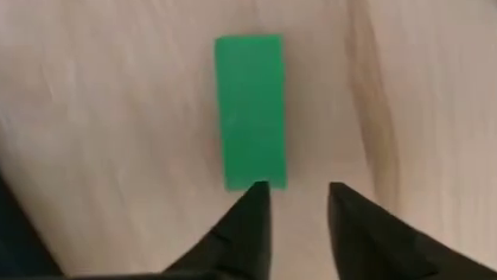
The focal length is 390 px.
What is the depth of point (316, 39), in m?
0.111
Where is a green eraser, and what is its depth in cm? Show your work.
Pixel: (247, 53)
Edges: (220, 113), (284, 111)
Apparent span = √((284 − 220)² + (113 − 111)²) = 64 px
Real span ≈ 1.9 cm
Depth = focal length × real span / apparent span = 390 × 1.9 / 64 = 11.6 cm
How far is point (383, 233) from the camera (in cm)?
7.3
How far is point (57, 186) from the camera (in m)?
0.123
